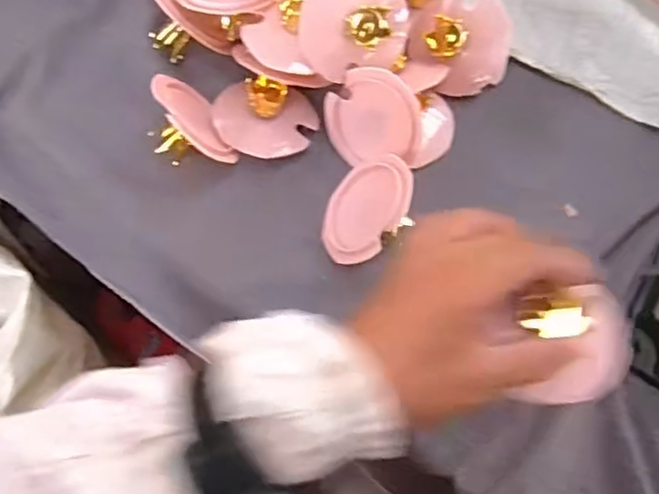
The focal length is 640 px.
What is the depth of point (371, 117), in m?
0.435
